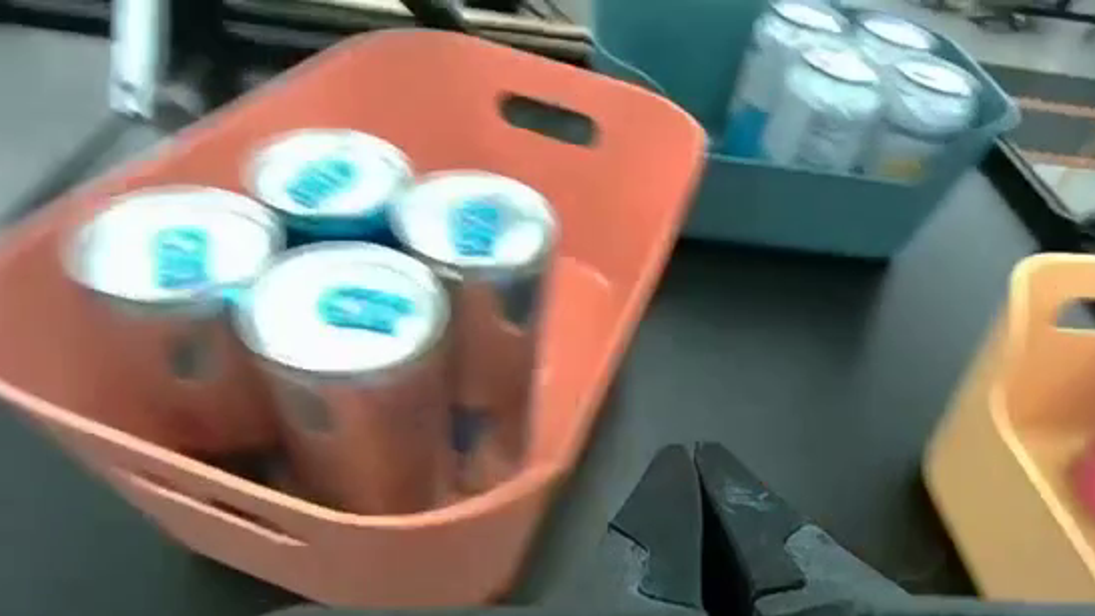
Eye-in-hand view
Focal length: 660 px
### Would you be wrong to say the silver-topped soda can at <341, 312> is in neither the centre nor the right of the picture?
no

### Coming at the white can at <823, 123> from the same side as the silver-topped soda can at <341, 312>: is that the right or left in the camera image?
left

